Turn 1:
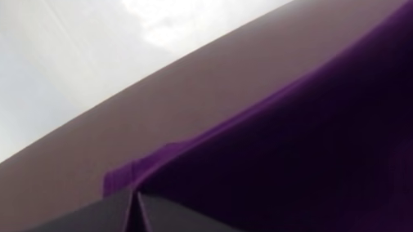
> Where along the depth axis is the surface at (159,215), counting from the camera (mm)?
Estimated at 71 millimetres.
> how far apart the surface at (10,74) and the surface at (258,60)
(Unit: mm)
Around 312 millimetres.
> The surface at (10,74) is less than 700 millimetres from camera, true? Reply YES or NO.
YES
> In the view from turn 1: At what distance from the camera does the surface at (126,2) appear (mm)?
It's roughly 341 millimetres from the lens.
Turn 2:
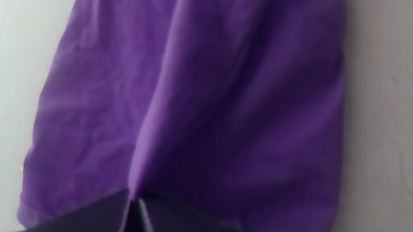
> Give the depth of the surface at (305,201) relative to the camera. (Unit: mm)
Roughly 130 millimetres.
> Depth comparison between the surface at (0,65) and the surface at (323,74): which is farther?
The surface at (0,65) is further.
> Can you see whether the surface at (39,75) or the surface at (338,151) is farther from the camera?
That would be the surface at (39,75).
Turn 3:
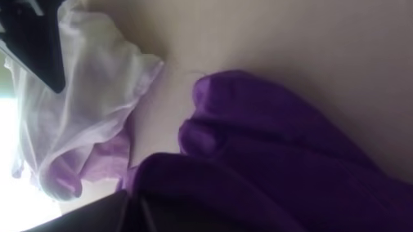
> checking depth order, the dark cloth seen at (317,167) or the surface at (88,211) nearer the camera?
The surface at (88,211) is closer to the camera.
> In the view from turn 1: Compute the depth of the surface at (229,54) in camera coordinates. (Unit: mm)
That's 251 millimetres.
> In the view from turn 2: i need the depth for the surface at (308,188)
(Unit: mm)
It's roughly 130 millimetres from the lens.
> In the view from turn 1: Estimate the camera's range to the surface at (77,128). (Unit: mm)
Close to 233 millimetres.
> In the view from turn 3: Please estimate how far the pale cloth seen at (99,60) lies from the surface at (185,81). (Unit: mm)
Roughly 100 millimetres.
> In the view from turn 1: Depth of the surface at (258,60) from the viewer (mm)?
It's roughly 243 millimetres from the lens.
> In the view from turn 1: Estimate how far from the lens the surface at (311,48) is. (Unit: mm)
242 millimetres from the camera.
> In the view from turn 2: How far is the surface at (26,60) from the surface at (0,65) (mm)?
Estimated: 37 millimetres.
